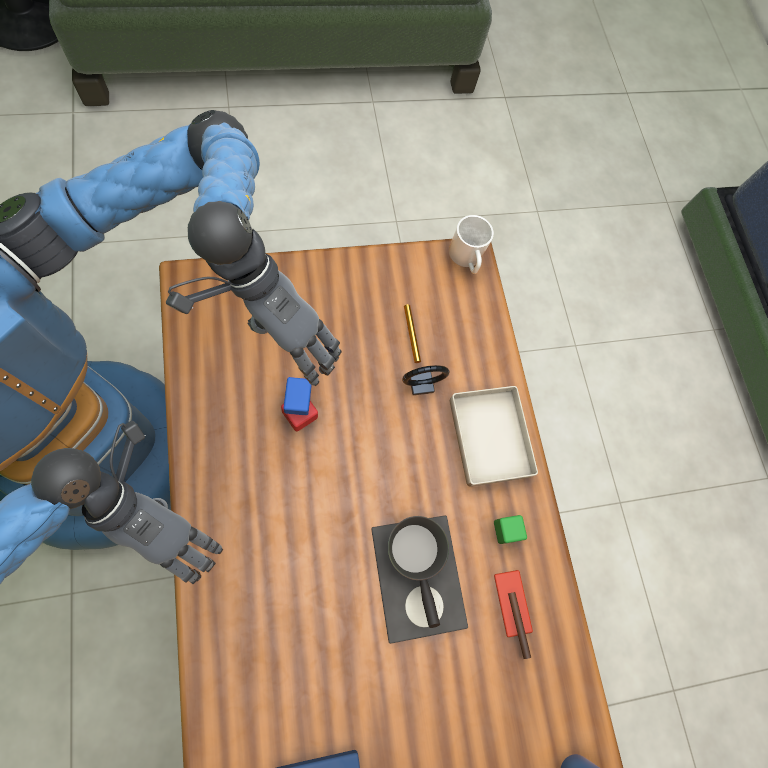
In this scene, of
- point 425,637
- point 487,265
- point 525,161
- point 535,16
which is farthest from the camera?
point 535,16

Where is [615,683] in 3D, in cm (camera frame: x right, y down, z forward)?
(73.5, 95.0, 178.7)

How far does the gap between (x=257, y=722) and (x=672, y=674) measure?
1.45 meters

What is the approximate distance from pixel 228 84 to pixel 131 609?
80.33 inches

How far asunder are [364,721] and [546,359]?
145.2cm

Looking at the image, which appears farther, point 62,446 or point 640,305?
point 640,305

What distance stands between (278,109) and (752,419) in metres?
2.25

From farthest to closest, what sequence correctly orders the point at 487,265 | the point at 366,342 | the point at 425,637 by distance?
the point at 487,265 → the point at 366,342 → the point at 425,637

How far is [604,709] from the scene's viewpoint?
1.09m

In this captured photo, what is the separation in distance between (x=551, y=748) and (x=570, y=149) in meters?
2.27

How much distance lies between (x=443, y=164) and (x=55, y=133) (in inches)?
60.24

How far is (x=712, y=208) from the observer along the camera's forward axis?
217.2 cm

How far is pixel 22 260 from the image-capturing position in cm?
85.3

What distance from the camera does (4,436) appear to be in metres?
1.02

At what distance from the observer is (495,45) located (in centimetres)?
260.4

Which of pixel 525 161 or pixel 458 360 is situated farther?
pixel 525 161

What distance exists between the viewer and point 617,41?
270.8 cm

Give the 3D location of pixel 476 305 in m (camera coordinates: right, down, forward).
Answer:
(0.220, -0.187, 1.338)

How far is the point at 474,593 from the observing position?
3.707ft

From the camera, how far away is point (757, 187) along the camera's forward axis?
202.3 centimetres

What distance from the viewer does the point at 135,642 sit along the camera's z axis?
166.4 cm

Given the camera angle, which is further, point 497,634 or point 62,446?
point 62,446

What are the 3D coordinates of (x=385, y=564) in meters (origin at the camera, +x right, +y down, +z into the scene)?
(0.003, 0.359, 1.119)
